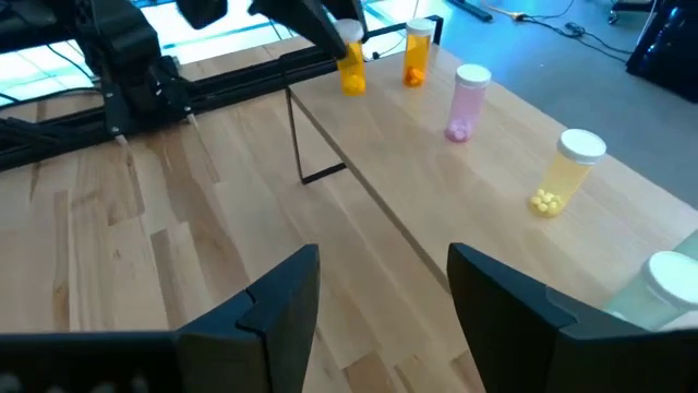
(1) How should I move — left/right, up/down — so the gripper aims at the white cap @ (580, 143)?
1. 127 mm to the left, 10 mm up
2. 127 mm to the right, 10 mm up
Solution: 2
